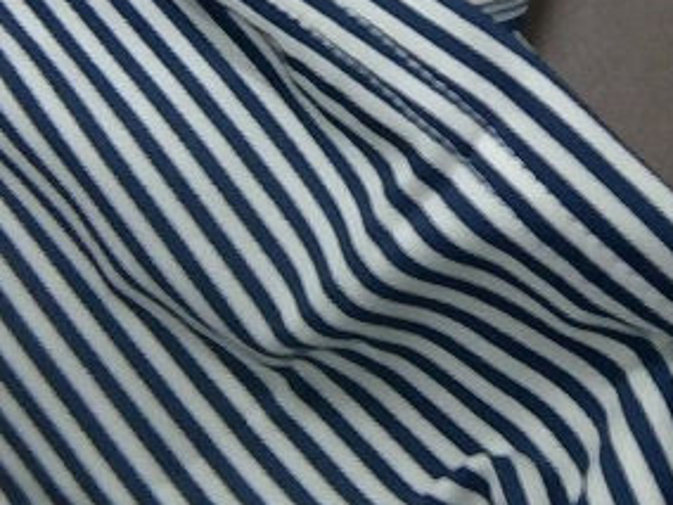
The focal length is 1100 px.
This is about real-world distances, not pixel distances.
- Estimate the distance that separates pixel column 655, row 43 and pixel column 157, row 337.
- 4 in
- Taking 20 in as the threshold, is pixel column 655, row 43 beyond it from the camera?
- No
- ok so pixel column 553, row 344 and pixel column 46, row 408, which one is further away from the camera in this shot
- Pixel column 46, row 408
